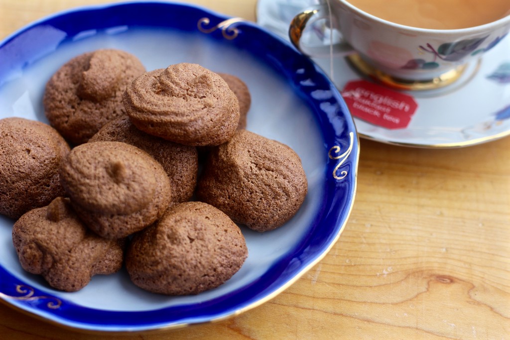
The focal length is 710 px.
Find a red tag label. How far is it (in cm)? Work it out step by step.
Pixel: (379, 104)
Edge pixels: (341, 91), (411, 115)
Apparent span = √((411 - 341)² + (115 - 91)²) = 74 px
Actual span ≈ 3.4 cm
Distance = focal length × actual span / apparent span = 710 × 3.4 / 74 = 32.6 cm
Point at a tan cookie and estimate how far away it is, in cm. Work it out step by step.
Pixel: (187, 251)
Edge pixels: (126, 268), (241, 234)
Apparent span = √((241 - 126)² + (268 - 234)²) = 120 px
Actual span ≈ 4.3 cm
Distance = focal length × actual span / apparent span = 710 × 4.3 / 120 = 25.4 cm
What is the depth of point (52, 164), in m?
0.275
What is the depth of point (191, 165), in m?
0.276
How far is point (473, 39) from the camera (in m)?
0.296
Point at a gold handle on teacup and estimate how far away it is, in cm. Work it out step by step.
Pixel: (310, 21)
Edge pixels: (295, 16), (345, 55)
Apparent span = √((345 - 295)² + (55 - 16)²) = 63 px
Actual span ≈ 2.8 cm
Distance = focal length × actual span / apparent span = 710 × 2.8 / 63 = 31.6 cm
